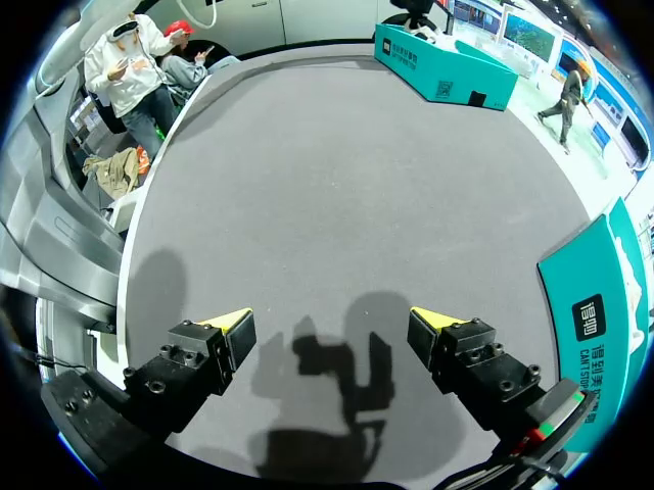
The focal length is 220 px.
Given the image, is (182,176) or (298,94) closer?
(182,176)

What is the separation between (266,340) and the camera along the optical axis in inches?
7.59

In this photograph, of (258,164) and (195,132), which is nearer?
(258,164)

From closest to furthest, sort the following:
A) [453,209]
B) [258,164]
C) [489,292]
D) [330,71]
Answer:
[489,292] → [453,209] → [258,164] → [330,71]

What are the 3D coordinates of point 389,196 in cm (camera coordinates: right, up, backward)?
(7.3, 4.9, -26.6)

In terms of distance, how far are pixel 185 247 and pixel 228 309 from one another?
0.115 metres

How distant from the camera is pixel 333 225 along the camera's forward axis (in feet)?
0.820

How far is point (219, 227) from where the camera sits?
0.258 m

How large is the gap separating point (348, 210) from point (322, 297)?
0.107 meters

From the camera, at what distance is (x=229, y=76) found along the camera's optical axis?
0.568 m

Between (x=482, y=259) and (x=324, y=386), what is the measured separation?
0.228 m

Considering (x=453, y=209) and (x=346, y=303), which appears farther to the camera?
(x=453, y=209)

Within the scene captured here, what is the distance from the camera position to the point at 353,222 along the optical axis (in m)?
0.251

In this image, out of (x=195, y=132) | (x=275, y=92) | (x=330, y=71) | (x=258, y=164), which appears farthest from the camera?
(x=330, y=71)

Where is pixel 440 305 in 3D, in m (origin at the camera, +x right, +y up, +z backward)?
(0.114, -0.074, -0.199)

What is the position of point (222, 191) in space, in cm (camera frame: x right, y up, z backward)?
(-16.2, 6.5, -28.7)

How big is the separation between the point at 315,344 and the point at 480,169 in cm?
35.2

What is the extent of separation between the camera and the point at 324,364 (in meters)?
0.180

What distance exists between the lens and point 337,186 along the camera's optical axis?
27.7 cm

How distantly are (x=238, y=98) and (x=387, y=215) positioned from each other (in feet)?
1.602

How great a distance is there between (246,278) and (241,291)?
0.053ft

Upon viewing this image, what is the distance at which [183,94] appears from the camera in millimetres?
993

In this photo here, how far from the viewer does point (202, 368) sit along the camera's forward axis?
0.178 ft
